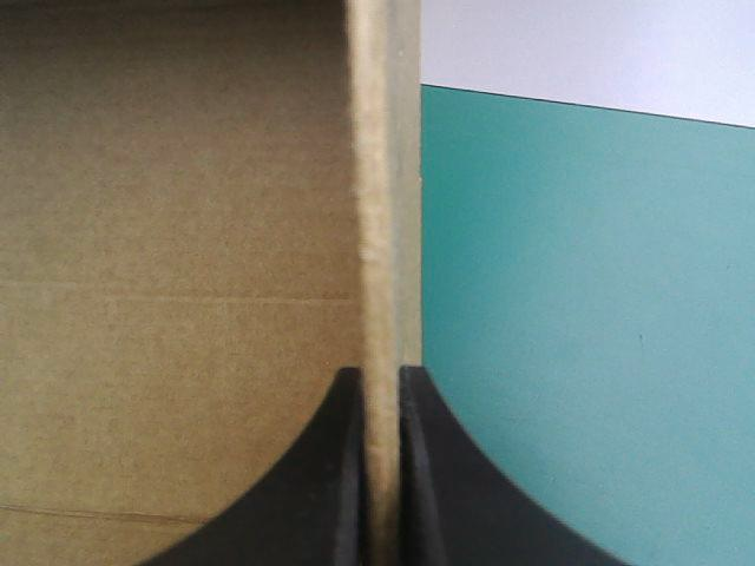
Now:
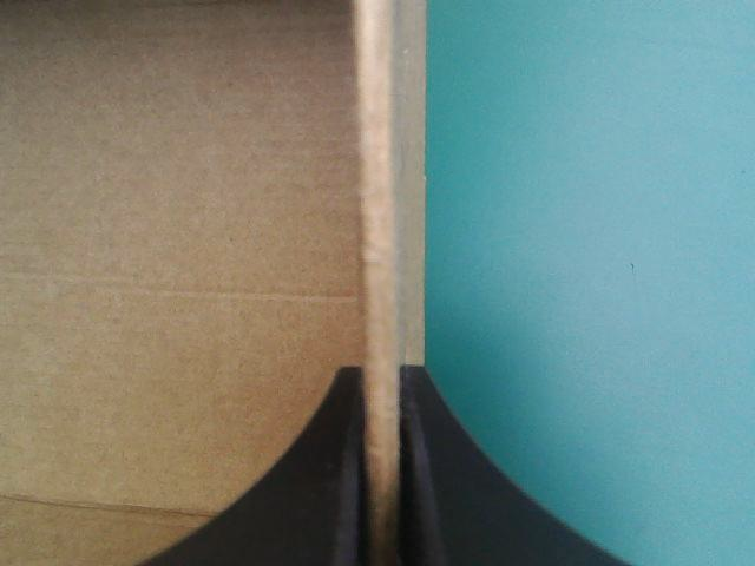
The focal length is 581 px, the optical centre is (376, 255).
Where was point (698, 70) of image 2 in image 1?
[686, 186]
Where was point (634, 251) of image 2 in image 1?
[638, 323]
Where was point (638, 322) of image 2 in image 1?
[643, 380]
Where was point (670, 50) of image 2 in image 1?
[664, 170]
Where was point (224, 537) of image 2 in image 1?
on the gripper
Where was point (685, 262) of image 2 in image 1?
[680, 333]
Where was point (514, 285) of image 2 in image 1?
[540, 346]
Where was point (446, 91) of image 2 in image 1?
[484, 190]
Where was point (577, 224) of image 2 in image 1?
[592, 299]
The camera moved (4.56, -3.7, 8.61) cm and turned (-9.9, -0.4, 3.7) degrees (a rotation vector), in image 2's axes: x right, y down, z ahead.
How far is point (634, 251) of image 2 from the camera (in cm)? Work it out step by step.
Match in image 1: (638, 323)
Lens distortion: small
Corrected for the turn = (638, 323) rotated by (9.9, 0.4, -3.7) degrees = (643, 205)
Parallax in y = 205 - 251 = -46 px
Pixels from centre = 205 - 255 = -50 px
Depth = (focal length * move down - pixels from centre * move ahead) / parallax = (581 * (-3.7) - (-50) * 8.61) / (-46) = (-2149.7 - (-430.5)) / (-46) = -1719.2 / (-46) = 37.4 cm
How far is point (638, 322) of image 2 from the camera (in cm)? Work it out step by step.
Match in image 1: (643, 380)
Lens distortion: small
Corrected for the turn = (643, 380) rotated by (9.9, 0.4, -3.7) degrees = (647, 261)
Parallax in y = 261 - 322 = -61 px
Pixels from centre = 261 - 255 = 6 px
Depth = (focal length * move down - pixels from centre * move ahead) / parallax = (581 * (-3.7) - 6 * 8.61) / (-61) = (-2149.7 - 51.66) / (-61) = -2201.36 / (-61) = 36.1 cm
